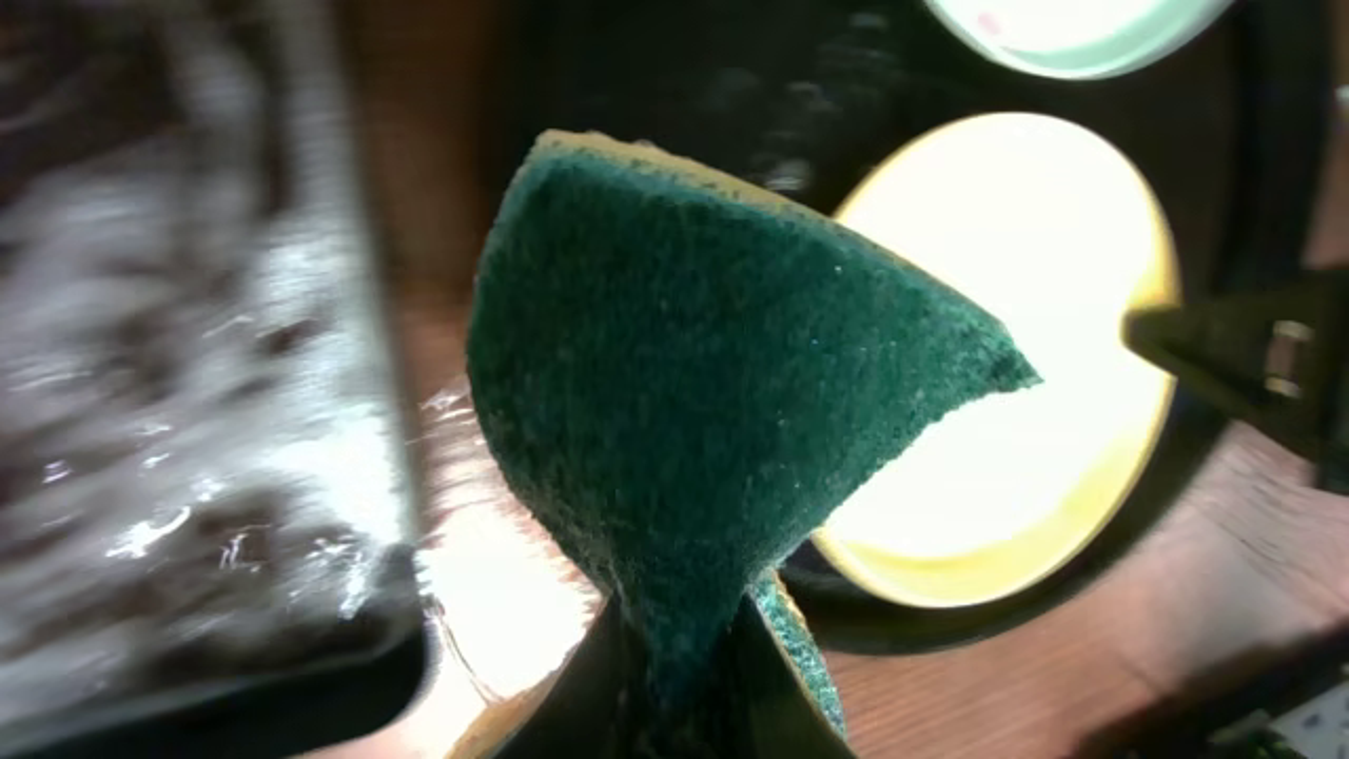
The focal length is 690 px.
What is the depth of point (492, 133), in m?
0.192
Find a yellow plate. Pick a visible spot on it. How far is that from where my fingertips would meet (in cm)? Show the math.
Where the fingertips would meet: pixel (674, 622), depth ≈ 9.5 cm
Yellow plate: pixel (1008, 201), depth ≈ 26.2 cm
Ahead = object depth - fingertip depth = 26.2 - 9.5 = 16.7 cm
Right of the fingertips ≈ 12.7 cm
Down from the fingertips ≈ -10.2 cm
Distance = sqrt(ahead^2 + right^2 + down^2) = sqrt(16.7^2 + 12.7^2 + (-10.2)^2) = 23.3 cm
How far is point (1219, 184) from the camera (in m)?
0.312
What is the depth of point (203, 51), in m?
0.163
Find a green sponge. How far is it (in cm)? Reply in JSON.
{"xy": [719, 355], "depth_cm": 8.0}
